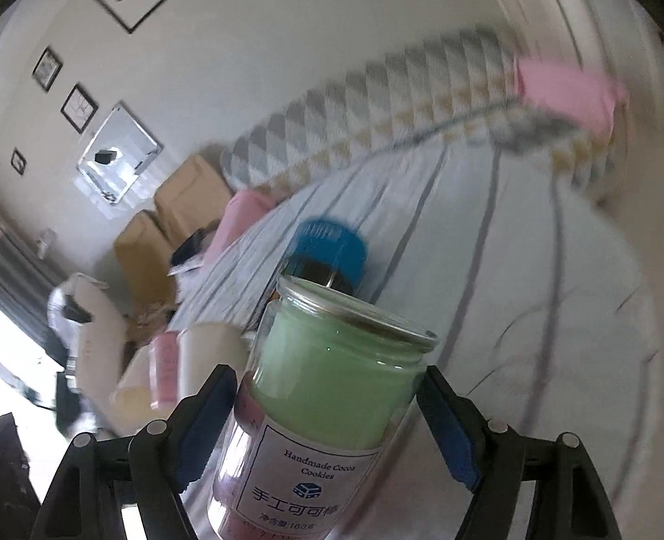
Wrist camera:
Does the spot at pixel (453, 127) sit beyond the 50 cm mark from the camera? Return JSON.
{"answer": true}
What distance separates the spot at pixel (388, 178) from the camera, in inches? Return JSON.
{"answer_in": 12.9}
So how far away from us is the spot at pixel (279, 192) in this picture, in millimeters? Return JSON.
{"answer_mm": 1295}
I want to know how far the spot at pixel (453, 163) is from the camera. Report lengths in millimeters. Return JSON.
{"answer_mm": 279}
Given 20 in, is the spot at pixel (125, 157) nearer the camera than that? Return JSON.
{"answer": false}
